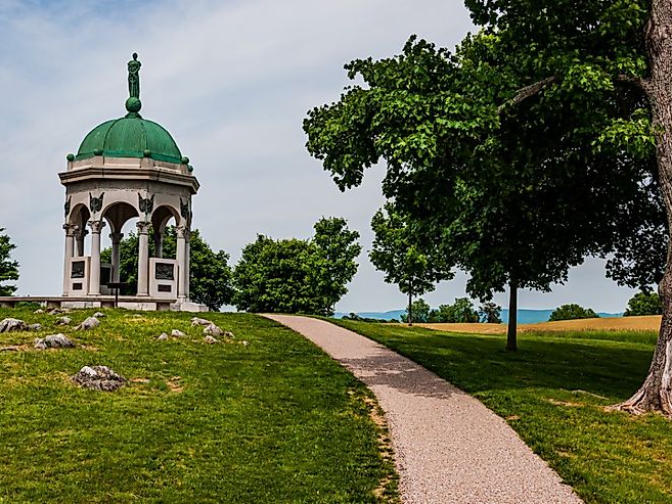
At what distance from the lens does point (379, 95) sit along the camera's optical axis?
50.0 ft

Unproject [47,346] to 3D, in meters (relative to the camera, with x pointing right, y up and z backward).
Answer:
(-7.62, -2.49, -18.71)

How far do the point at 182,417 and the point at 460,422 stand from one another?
5114mm

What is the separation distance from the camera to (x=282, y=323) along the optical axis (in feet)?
101

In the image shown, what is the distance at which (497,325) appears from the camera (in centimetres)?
5890

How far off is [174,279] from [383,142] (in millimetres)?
22165

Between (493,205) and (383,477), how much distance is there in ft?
47.0

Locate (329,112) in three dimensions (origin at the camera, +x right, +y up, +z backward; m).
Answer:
(-0.15, 3.46, -17.47)

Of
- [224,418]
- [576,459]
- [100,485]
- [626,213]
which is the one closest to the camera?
[100,485]

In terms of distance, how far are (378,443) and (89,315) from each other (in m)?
18.5

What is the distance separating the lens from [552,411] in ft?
46.8

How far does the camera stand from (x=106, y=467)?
32.4 feet

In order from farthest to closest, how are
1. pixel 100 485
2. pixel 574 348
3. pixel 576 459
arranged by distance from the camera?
pixel 574 348
pixel 576 459
pixel 100 485

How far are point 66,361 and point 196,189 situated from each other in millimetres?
20254

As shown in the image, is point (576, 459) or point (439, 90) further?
point (439, 90)

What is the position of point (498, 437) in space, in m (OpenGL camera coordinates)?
(2.82, -3.20, -12.12)

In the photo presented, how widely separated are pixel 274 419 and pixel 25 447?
4.27 m

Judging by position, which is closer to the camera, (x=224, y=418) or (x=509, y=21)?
(x=224, y=418)

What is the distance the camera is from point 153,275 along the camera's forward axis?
112ft

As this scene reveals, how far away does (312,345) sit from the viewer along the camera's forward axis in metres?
23.9

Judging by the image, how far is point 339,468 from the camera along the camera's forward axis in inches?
396

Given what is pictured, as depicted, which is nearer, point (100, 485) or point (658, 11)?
point (100, 485)

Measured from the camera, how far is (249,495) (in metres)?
8.91
